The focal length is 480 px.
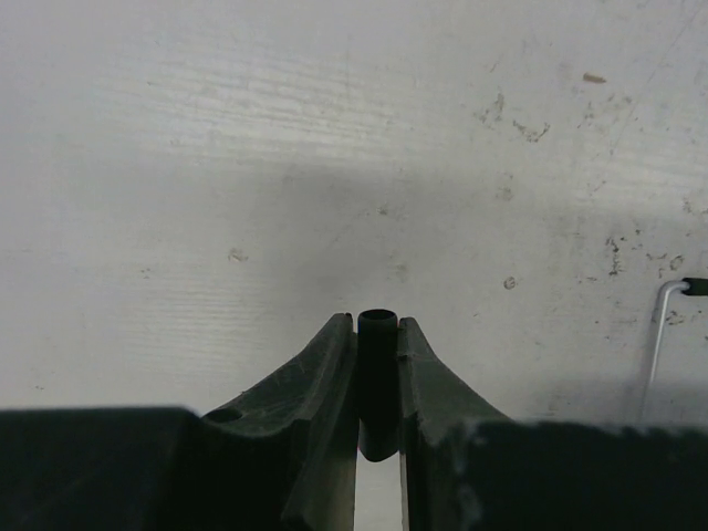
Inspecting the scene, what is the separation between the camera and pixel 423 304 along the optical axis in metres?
0.24

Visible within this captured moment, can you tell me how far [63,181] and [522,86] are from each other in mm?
213

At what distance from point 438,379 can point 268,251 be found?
0.15 metres

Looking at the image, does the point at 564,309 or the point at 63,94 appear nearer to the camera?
the point at 63,94

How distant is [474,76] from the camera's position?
0.22 metres

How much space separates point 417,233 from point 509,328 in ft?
0.24

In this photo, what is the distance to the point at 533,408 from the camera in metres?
0.26

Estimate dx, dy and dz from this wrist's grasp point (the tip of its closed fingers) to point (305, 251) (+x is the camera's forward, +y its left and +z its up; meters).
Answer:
(0.082, 0.030, 0.025)

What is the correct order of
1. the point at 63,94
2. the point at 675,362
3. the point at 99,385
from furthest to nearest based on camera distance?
the point at 675,362 > the point at 99,385 > the point at 63,94

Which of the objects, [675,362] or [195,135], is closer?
[195,135]

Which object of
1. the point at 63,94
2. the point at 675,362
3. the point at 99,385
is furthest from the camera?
the point at 675,362

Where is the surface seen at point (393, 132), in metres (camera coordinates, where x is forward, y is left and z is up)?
(0.224, -0.019, 0.062)

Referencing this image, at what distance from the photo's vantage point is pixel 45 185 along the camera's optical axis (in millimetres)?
216

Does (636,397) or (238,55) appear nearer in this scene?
(238,55)

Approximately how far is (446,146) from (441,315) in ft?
0.28

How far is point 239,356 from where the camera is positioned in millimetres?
239

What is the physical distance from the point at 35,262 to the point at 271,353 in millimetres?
111

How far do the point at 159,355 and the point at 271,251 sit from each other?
7.3cm

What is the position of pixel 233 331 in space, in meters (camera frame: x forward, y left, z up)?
(0.236, 0.057, -0.032)

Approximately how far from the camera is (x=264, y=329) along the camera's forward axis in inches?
9.33

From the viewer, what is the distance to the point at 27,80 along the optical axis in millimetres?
207

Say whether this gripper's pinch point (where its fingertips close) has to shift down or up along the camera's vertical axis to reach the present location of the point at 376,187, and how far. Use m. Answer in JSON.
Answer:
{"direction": "up", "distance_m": 0.056}

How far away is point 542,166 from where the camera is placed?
0.768 ft

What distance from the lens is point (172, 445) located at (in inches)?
1.42

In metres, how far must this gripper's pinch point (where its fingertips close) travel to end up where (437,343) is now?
0.11

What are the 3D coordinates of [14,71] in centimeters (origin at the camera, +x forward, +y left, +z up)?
(20.6, 13.8, 7.9)

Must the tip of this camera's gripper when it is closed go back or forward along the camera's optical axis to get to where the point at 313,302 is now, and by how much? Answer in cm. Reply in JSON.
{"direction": "forward", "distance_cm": 8.8}
